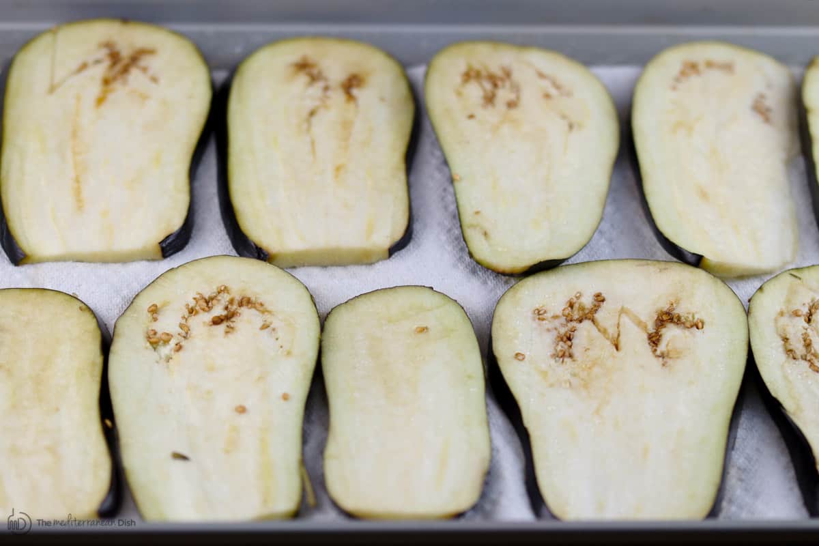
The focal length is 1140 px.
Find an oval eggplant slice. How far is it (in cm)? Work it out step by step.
Pixel: (214, 391)
Opposite edges: (202, 519), (226, 256)
Apparent span = √((226 − 202)² + (519 − 256)²) = 264 px
Physical span ≈ 10.5 cm
Depth = focal length × physical span / apparent span = 1140 × 10.5 / 264 = 45.3 cm
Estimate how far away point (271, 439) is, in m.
0.445
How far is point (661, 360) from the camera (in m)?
0.464
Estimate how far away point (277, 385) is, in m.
0.457
